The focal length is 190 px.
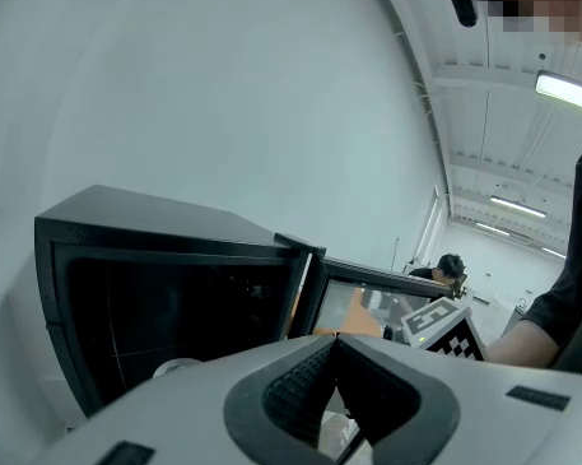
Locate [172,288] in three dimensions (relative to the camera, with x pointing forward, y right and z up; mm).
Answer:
(489, -324, -147)

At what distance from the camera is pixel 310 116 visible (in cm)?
89.0

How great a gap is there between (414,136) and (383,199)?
87.5 cm

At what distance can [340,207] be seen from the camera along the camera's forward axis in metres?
1.25

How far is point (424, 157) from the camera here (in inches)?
78.68

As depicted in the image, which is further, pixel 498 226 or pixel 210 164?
pixel 498 226

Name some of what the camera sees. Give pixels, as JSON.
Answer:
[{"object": "plate", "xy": [176, 364]}]

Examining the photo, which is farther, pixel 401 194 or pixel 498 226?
pixel 498 226

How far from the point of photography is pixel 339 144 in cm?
107.5

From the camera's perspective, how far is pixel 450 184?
3.07m

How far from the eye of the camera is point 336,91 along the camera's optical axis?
36.40 inches

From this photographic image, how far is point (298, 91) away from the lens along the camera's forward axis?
2.624 ft

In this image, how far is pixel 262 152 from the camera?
810 mm

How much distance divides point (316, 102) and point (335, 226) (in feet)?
2.52

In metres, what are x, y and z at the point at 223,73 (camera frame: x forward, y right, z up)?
(0.588, -0.268, 0.569)

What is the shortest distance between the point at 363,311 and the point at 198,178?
687 mm

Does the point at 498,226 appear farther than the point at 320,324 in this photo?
Yes

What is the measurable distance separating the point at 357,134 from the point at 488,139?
2.32 m
